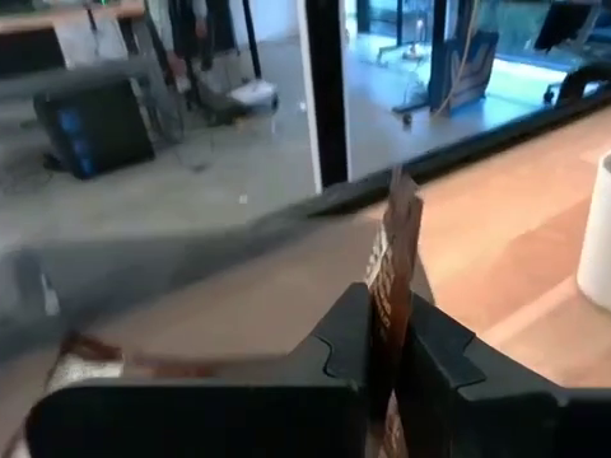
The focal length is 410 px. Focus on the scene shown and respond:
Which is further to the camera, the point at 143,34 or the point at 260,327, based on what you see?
the point at 143,34

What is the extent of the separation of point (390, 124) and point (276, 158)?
0.890m

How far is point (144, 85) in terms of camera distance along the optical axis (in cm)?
281.5

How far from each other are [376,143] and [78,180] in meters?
1.854

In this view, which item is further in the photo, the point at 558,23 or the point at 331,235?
the point at 558,23

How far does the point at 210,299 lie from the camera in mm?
278

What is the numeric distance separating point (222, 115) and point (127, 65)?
0.696 m

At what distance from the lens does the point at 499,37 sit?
290.4 cm

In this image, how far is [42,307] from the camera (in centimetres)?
25.4

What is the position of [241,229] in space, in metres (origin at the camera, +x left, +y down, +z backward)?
(0.047, 0.000, -0.312)

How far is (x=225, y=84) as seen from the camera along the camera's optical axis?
348.8cm

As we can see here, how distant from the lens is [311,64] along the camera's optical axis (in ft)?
5.304

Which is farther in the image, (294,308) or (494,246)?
(494,246)

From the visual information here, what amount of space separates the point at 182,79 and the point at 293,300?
10.967ft

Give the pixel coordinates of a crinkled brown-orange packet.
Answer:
(400, 248)

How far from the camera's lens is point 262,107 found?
3220 millimetres

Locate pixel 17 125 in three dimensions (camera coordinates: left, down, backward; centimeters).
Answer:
(196.1, -70.8, -292.1)

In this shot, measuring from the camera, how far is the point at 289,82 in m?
3.797
